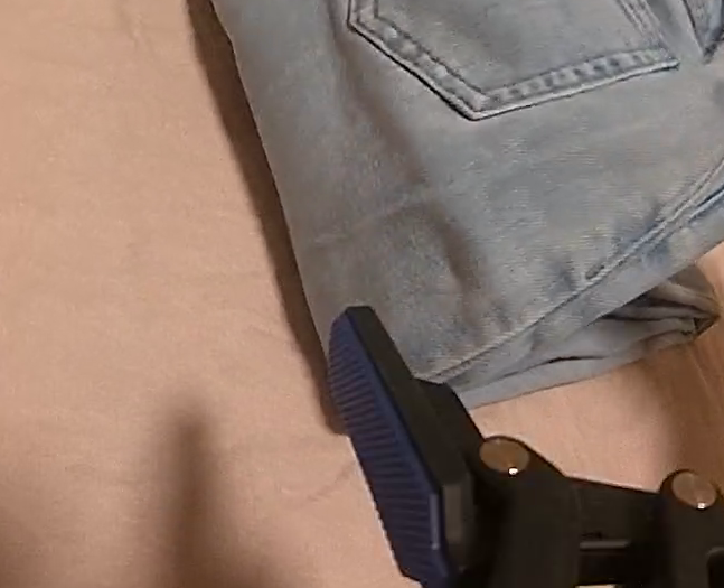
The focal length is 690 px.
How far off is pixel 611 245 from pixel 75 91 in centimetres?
16.5

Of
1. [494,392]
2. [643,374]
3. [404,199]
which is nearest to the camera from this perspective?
[404,199]

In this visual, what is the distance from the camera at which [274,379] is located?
0.603 ft

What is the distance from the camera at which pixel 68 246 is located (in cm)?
16.9

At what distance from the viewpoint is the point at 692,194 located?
182 millimetres

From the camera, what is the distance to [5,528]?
0.128 metres

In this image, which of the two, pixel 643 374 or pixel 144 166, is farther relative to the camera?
pixel 643 374

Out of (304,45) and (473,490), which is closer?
(473,490)

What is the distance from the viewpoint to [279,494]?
168 millimetres

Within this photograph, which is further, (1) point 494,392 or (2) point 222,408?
(1) point 494,392

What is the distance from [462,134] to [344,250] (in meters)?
0.045

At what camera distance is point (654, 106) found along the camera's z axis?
0.618ft

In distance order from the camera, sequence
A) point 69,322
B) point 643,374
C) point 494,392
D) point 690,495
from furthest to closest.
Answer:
point 643,374
point 494,392
point 69,322
point 690,495

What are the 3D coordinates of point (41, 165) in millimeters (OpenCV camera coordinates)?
(-88, -35, 175)

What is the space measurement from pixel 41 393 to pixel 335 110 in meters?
0.114

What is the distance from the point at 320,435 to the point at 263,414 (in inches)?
0.66

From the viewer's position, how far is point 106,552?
139 mm

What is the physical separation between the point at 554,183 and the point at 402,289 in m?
0.050

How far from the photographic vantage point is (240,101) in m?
0.230

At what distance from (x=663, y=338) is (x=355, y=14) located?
18.9cm

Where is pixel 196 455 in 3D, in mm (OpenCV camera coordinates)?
(-38, 40, 161)

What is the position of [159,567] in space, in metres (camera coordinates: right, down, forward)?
(-0.041, 0.063, 0.143)

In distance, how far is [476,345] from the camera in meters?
0.174
